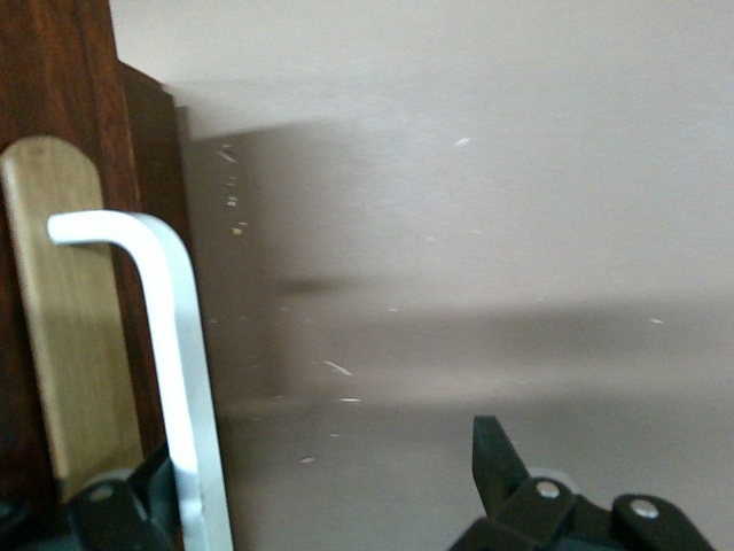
What's the depth of the white bar handle @ column 172, row 356 in this frame?
11.6cm
Looking at this photo, what's the depth of the point at column 135, row 30?
26.8cm
How far is the point at column 491, row 110 from where the picture was taken?
24.0cm
I'd like the distance from the camera to the point at column 218, row 204.
27.2cm
Given the point at column 500, row 119 and the point at column 223, row 517, return the one farther from the camera.
the point at column 500, row 119
From this vantage point, how far off is the point at column 421, row 412?
26.8cm
The point at column 218, row 204 is how far from the white bar handle @ column 172, row 356?
17.4cm
